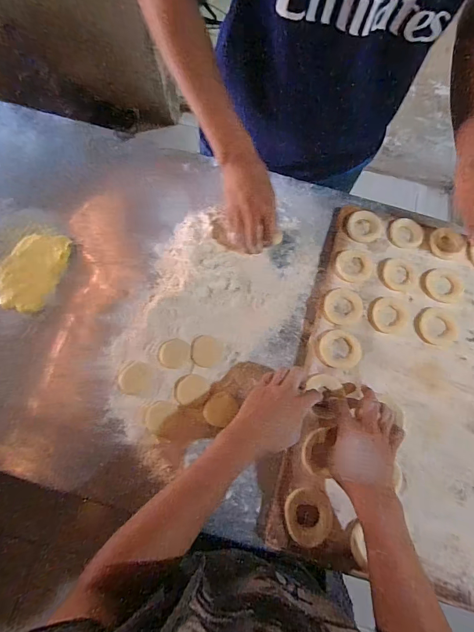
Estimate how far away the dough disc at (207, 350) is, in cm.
57.3
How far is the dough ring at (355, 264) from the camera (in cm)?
62.8
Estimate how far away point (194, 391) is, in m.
0.547
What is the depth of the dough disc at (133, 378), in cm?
54.2
